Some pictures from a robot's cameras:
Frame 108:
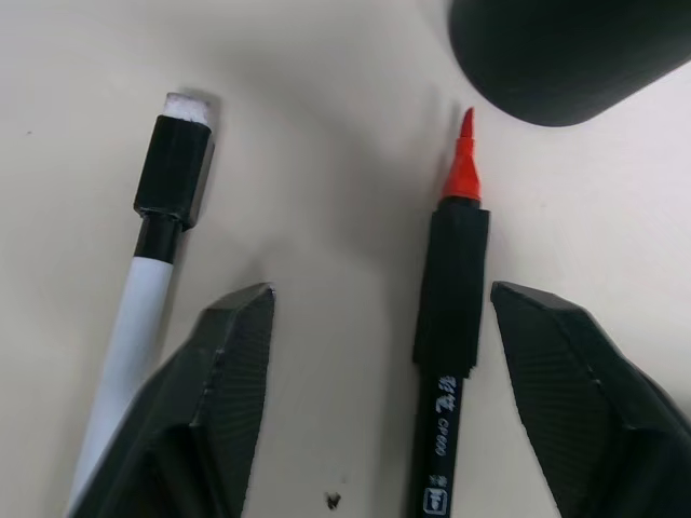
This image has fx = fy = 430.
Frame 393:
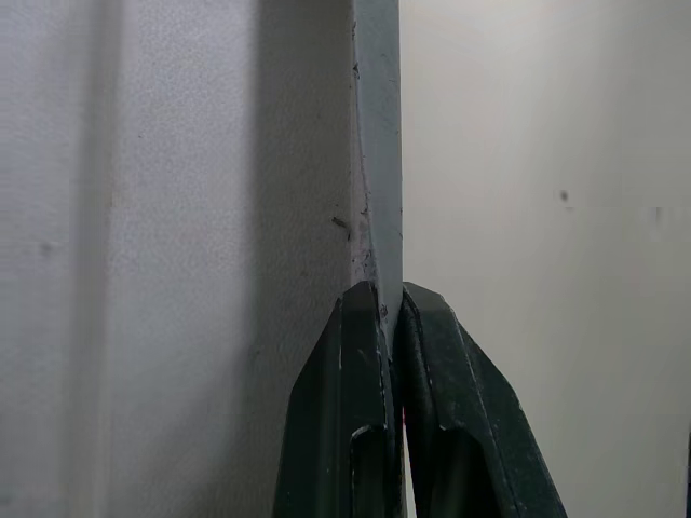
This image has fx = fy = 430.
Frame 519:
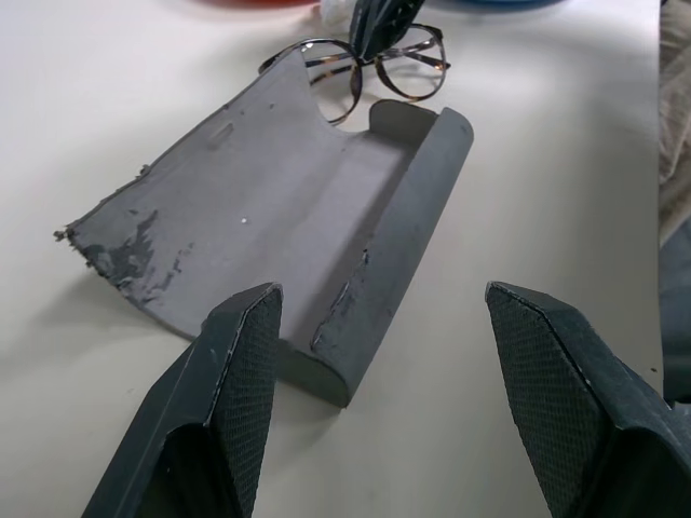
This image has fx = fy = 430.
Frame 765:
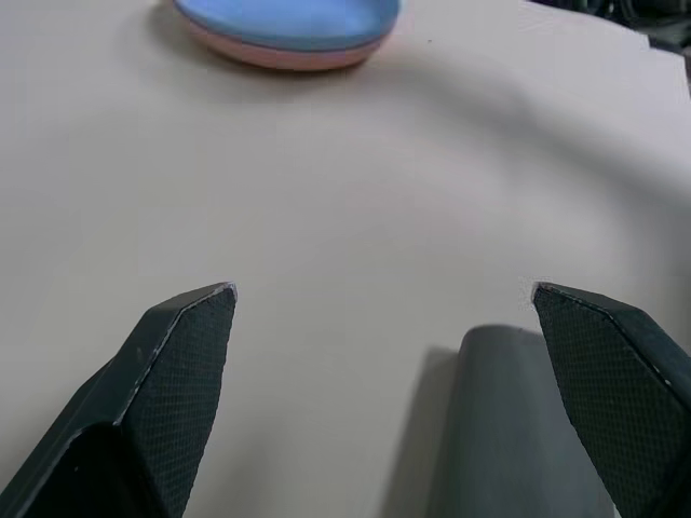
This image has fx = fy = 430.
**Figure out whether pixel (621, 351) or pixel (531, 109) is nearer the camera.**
Pixel (621, 351), by the look of it.

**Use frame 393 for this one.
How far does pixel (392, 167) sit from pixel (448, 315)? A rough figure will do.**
It comes to 3 cm.

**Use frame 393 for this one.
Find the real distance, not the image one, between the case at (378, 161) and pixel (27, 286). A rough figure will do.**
Around 8 cm.

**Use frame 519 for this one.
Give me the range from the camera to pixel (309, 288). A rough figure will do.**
I'd say 18 cm.

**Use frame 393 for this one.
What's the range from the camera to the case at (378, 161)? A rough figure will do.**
About 8 cm.

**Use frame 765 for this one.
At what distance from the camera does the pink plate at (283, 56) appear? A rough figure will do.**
It's about 30 cm away.

